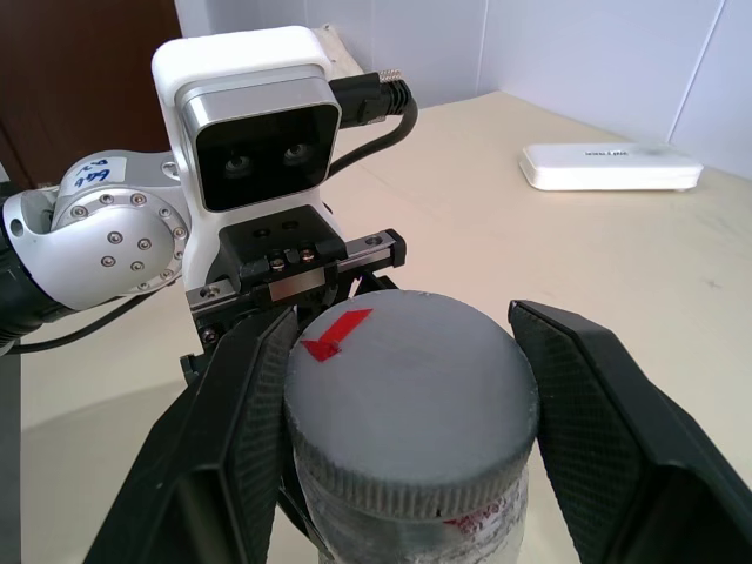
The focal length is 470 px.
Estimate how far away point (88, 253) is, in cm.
20.0
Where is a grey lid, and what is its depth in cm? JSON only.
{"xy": [414, 423], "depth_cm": 7.9}
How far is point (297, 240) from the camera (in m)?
0.150
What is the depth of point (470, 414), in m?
0.080
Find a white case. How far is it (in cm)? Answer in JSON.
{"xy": [542, 163], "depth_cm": 60.7}
